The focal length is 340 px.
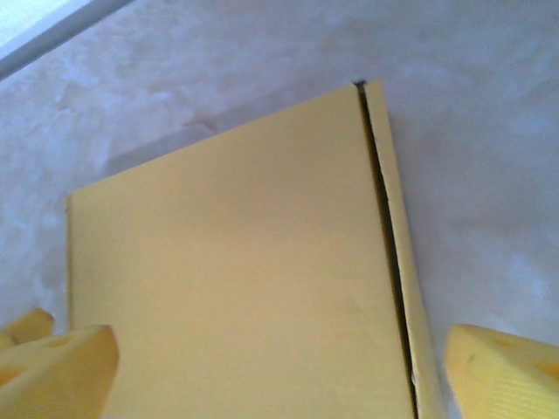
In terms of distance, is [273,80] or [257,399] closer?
[257,399]

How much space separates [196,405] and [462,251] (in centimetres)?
13.2

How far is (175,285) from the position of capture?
6.52 inches

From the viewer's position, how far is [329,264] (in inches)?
5.04

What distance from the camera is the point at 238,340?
0.475 feet

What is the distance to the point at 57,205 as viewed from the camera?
11.09 inches

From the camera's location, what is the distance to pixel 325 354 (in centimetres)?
12.5

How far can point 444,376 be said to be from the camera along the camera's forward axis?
0.441 ft

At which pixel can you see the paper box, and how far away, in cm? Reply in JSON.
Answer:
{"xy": [228, 279], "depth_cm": 15.0}

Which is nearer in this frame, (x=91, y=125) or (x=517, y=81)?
(x=517, y=81)

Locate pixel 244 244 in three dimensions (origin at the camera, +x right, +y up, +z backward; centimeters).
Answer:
(-1.5, -1.4, -14.8)

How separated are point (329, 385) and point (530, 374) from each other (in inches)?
2.87

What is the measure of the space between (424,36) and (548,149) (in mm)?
71

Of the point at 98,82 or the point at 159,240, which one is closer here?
the point at 159,240

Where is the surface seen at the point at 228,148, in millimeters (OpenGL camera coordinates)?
(-24, 30, -158)

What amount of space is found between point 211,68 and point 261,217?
0.120 meters

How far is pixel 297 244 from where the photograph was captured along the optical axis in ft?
0.444

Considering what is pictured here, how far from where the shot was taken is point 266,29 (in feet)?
0.643
